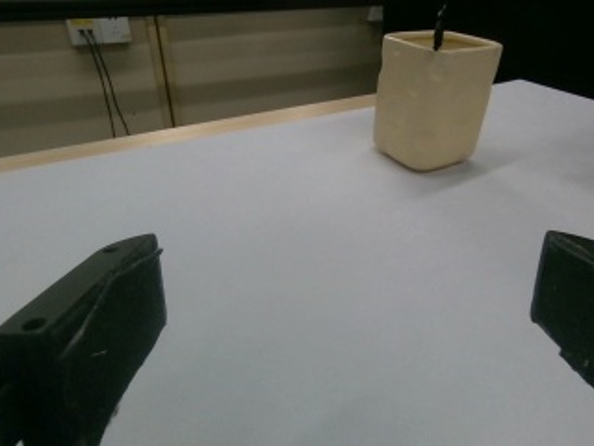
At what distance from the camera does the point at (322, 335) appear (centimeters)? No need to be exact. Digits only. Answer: 22
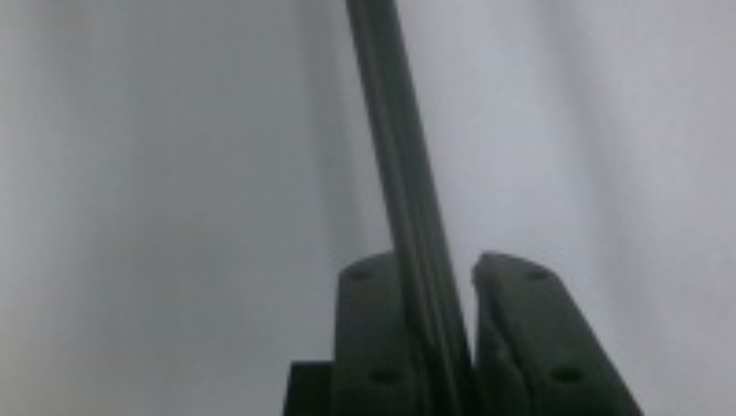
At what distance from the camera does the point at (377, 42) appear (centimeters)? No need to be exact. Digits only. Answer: 10
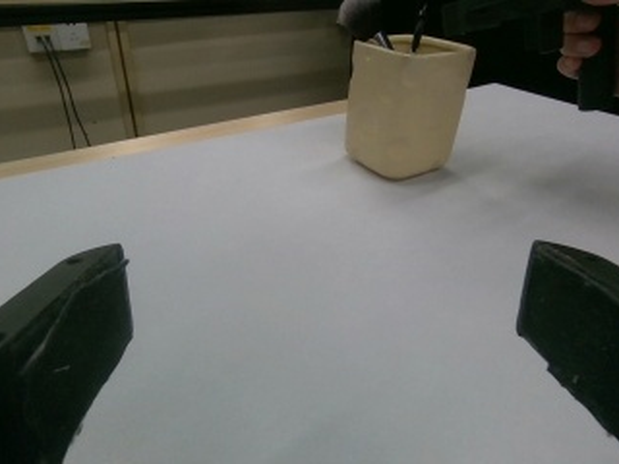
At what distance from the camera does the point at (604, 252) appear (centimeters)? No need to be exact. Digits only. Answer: 31
